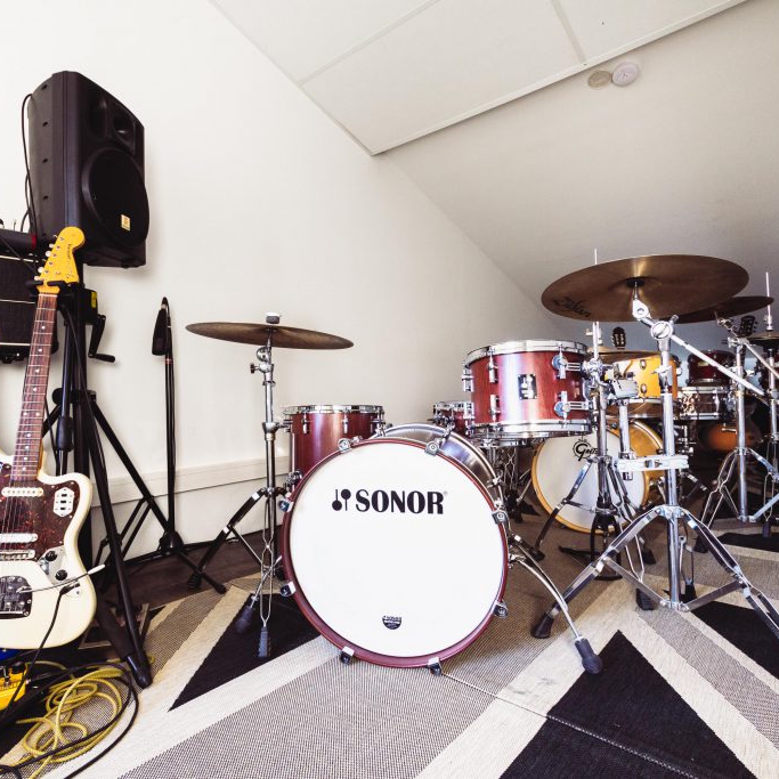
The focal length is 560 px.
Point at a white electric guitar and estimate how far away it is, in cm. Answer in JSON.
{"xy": [17, 519], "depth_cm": 121.8}
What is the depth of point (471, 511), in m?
1.247
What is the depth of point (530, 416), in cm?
156.8
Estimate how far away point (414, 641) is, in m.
1.298
